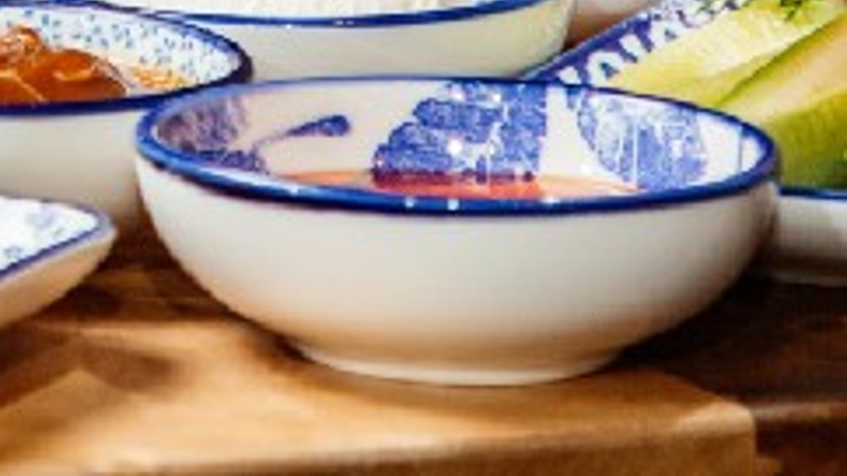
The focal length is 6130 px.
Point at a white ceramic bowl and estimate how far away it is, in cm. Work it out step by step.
Location: (439, 232)
Endpoints: (145, 204), (768, 225)
Apparent size = sqrt((768 - 145)^2 + (225 - 204)^2) = 623 px
Real size ≈ 9.2 cm
Depth = focal length * real size / apparent size = 6130 * 9.2 / 623 = 90.5 cm
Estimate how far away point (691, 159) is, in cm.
93.7
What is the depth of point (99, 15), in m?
1.00
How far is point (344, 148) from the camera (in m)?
0.95
